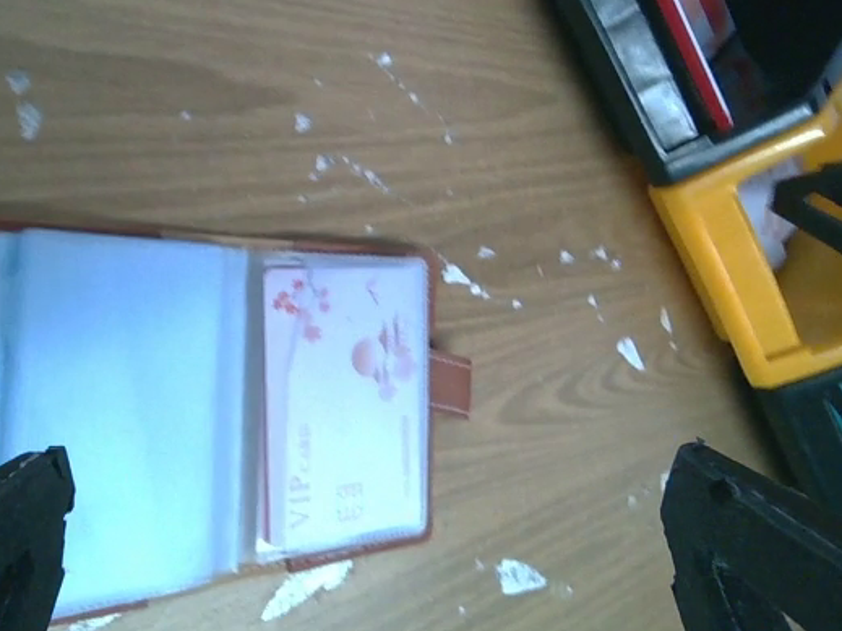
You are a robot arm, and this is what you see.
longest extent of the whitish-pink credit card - 89 mm
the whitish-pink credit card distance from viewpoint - 204 mm
